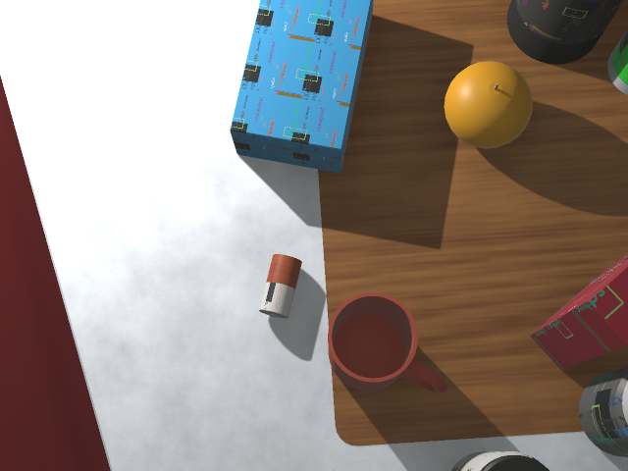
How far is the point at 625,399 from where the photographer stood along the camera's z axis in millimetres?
609

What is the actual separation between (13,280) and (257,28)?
29.6cm

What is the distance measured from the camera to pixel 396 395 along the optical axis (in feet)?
2.38

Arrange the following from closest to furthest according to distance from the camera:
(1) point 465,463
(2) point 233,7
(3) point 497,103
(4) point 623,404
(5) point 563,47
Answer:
(4) point 623,404 → (1) point 465,463 → (3) point 497,103 → (5) point 563,47 → (2) point 233,7

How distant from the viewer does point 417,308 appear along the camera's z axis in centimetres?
74.3

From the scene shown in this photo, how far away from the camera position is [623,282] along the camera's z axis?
22.57 inches

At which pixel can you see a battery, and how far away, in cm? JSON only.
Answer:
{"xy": [281, 286], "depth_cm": 72.5}

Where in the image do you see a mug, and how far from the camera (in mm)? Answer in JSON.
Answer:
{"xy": [377, 344], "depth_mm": 732}

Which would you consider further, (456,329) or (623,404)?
(456,329)

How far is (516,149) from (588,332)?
0.22 metres

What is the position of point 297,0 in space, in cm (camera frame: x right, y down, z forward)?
(-1.4, -20.5, 75.0)

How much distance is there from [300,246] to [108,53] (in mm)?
261

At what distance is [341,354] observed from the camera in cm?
73.1

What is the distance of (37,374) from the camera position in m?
0.69

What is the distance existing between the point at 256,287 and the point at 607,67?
0.38 metres

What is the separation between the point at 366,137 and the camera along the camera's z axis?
0.78 meters

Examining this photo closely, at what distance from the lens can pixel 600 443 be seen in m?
0.69

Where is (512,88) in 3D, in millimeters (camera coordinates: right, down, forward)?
(166, -122, 719)

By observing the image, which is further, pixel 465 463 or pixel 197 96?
pixel 197 96
